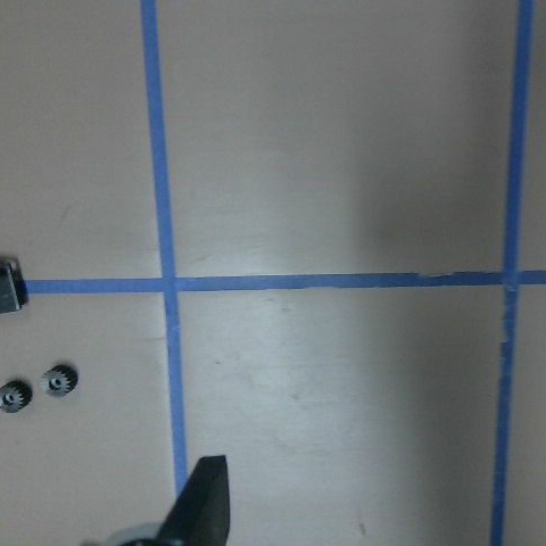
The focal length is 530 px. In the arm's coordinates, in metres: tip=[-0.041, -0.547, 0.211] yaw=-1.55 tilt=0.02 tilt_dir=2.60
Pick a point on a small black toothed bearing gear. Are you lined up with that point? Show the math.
Small black toothed bearing gear: pixel (58, 380)
Where the gripper would land: (367, 315)
Offset right in the picture ≈ -0.228 m
Offset up in the picture ≈ -0.043 m
Picture right, in the arm's axes = (cos(yaw), sin(yaw)) = (cos(-1.55), sin(-1.55)) = (0.021, -1.000)
Picture up, in the arm's axes = (-sin(yaw), cos(yaw)) = (1.000, 0.021)
Move = offset right × picture right + offset up × picture up = -0.228 × (0.021, -1.000) + (-0.043) × (1.000, 0.021) = (-0.048, 0.227) m
New position = tip + move = (-0.041, -0.547) + (-0.048, 0.227) = (-0.089, -0.320) m
Length of the move = √((-0.048)² + 0.227²) = 0.232 m
Lined up (within 0.02 m)? 0.232 ≥ 0.02, so no
